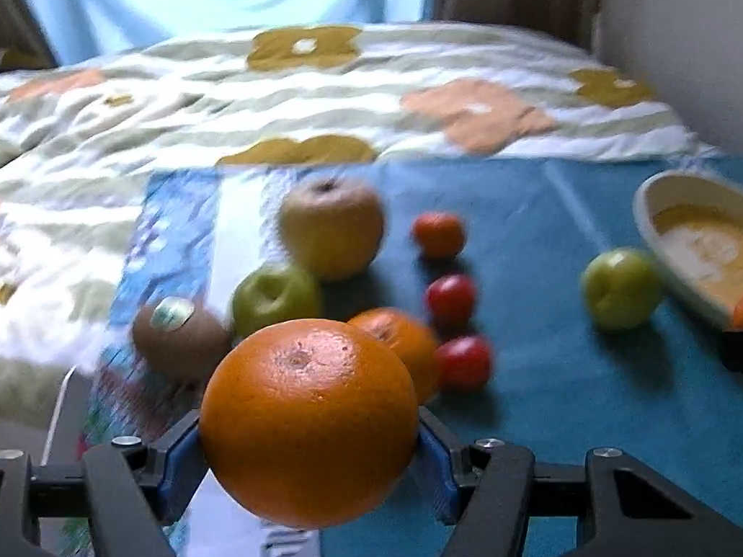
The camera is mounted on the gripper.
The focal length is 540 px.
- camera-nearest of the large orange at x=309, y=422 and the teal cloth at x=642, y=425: large orange
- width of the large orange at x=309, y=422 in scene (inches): 2.0
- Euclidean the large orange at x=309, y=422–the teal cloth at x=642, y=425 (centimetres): 25.0
